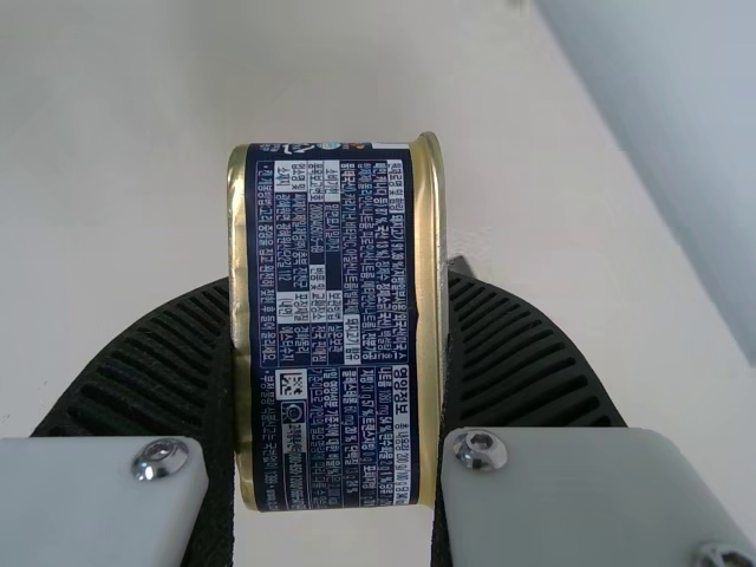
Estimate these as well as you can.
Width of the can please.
4.4 cm.
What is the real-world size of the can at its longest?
7.5 cm.
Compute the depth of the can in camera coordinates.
9.4 cm.
